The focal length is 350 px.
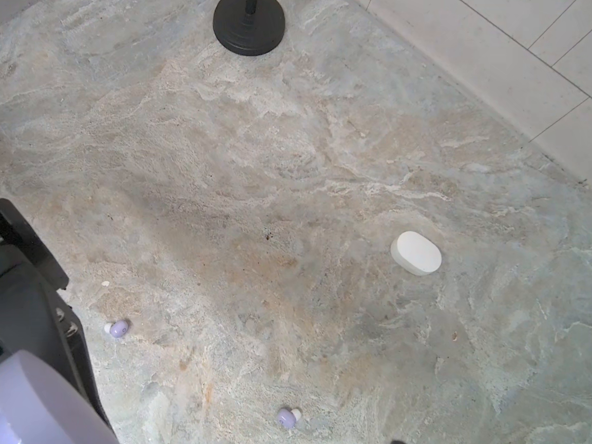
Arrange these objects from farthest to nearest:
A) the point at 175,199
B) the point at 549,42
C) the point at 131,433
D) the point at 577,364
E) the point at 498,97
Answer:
1. the point at 498,97
2. the point at 549,42
3. the point at 577,364
4. the point at 175,199
5. the point at 131,433

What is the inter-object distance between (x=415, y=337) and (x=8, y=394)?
1.509 ft

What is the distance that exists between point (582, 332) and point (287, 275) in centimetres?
38.5

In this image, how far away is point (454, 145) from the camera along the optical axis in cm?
58.6

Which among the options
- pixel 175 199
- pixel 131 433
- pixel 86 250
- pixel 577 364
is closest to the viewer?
pixel 131 433

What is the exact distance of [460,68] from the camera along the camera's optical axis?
0.646 meters

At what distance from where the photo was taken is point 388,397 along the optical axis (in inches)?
16.67

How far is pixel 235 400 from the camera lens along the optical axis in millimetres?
379

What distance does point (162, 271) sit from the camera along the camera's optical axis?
41.3 centimetres

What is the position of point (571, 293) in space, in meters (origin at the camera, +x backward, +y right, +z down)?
(-0.533, 0.353, 0.094)

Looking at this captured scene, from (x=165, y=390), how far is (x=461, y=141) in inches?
21.03

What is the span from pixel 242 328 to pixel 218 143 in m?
0.249

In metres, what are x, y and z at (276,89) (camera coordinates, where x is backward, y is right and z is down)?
(-0.556, -0.037, -0.186)

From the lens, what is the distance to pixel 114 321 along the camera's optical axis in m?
0.376

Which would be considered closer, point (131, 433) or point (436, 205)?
point (131, 433)

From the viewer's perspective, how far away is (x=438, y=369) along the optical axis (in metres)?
0.451

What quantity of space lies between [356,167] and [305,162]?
0.074 meters

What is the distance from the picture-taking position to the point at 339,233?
489 millimetres

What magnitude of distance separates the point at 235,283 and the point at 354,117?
0.986ft

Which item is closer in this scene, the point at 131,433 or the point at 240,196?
the point at 131,433

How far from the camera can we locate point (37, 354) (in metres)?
0.096

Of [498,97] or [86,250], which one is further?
[498,97]

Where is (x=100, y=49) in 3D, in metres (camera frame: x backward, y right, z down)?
(-0.514, -0.304, -0.250)
